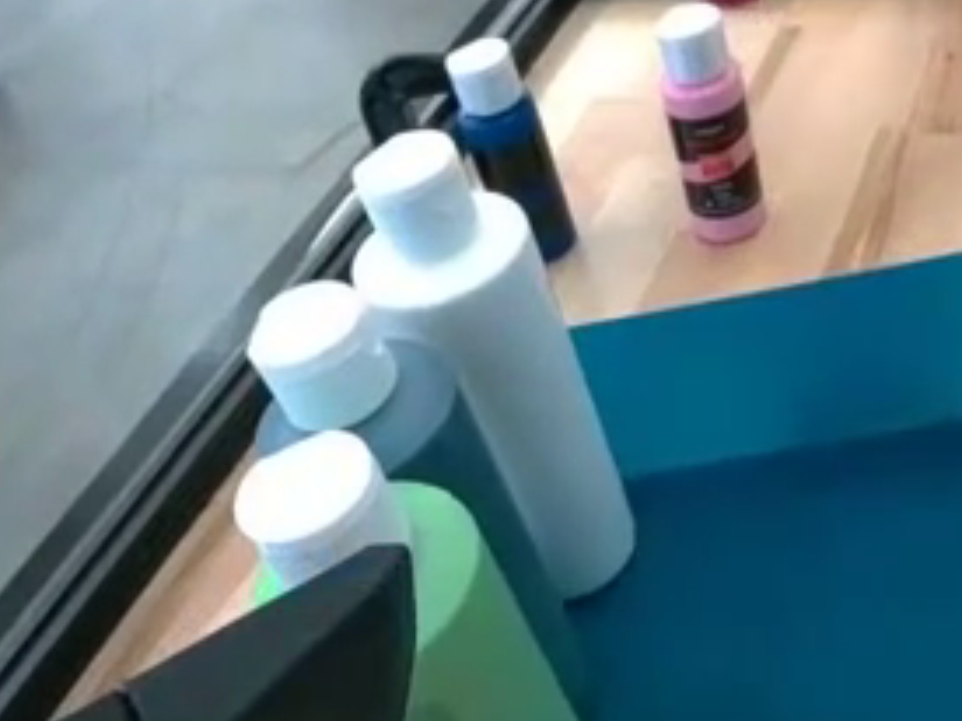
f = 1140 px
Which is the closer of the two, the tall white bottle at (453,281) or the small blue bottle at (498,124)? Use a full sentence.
The nearer to the camera, of the tall white bottle at (453,281) and the small blue bottle at (498,124), is the tall white bottle.
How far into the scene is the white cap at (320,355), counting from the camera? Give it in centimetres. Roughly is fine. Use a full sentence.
The white cap at (320,355) appears at a camera distance of 24 centimetres.
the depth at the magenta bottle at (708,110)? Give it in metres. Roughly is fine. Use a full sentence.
Looking through the camera, the magenta bottle at (708,110) is about 0.46 metres away.
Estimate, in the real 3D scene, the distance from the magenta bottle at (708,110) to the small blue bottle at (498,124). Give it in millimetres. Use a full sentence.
The segment joining the magenta bottle at (708,110) and the small blue bottle at (498,124) has a length of 89 millimetres.
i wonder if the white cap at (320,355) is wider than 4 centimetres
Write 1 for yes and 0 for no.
0
